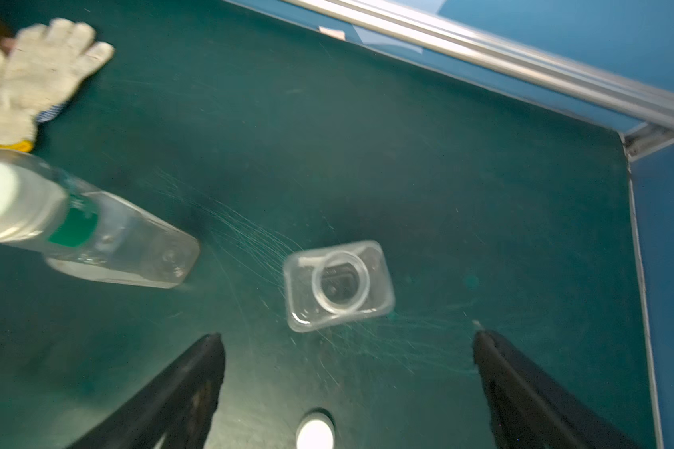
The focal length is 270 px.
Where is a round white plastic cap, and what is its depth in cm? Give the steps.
Location: (316, 428)
Edge pixels: (297, 432), (333, 432)
Apparent size = 333 − 297 = 36 px
Real size ≈ 3.8 cm
Distance = focal length × real size ÷ apparent size = 270 × 3.8 ÷ 36 = 28.5 cm
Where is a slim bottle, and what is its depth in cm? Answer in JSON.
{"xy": [34, 208], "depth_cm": 15.7}
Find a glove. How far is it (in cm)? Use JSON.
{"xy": [39, 89], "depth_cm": 36.6}
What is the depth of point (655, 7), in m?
0.312
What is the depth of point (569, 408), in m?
0.063
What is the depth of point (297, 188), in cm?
38.1
